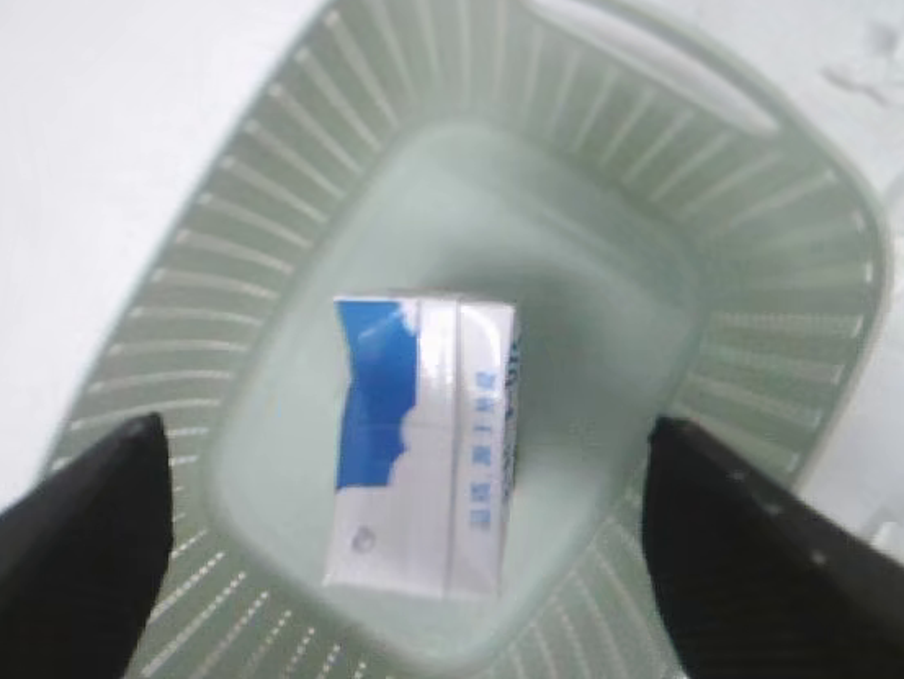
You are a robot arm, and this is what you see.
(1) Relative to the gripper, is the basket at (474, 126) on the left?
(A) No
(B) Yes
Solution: A
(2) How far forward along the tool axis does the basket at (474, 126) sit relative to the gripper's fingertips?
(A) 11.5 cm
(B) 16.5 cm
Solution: B
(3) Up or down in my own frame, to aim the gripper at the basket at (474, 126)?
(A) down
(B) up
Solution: B
